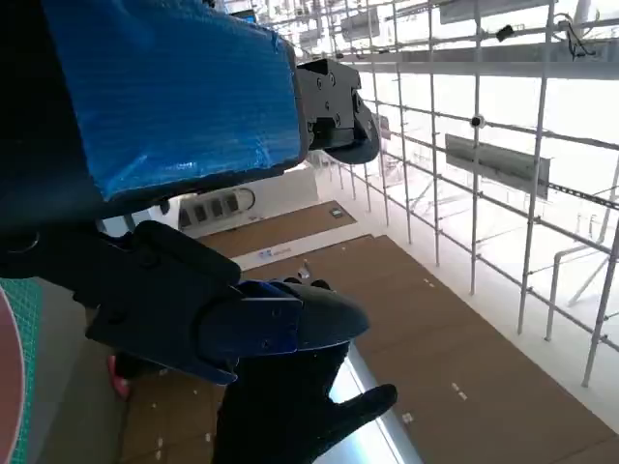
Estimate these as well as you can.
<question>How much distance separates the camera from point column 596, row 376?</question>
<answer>2.19 metres</answer>
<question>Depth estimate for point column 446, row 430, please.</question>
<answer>1.85 metres</answer>
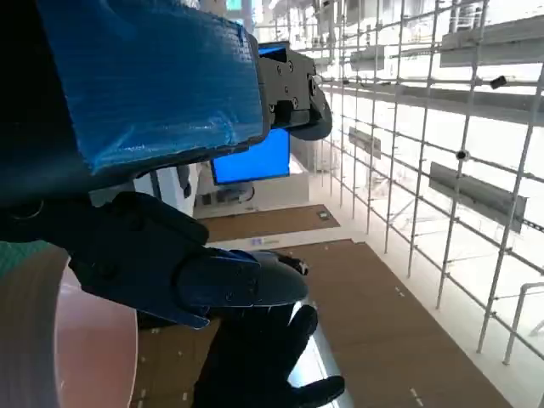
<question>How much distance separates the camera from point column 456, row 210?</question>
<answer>2.76 metres</answer>
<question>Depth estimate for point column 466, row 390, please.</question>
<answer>1.93 metres</answer>
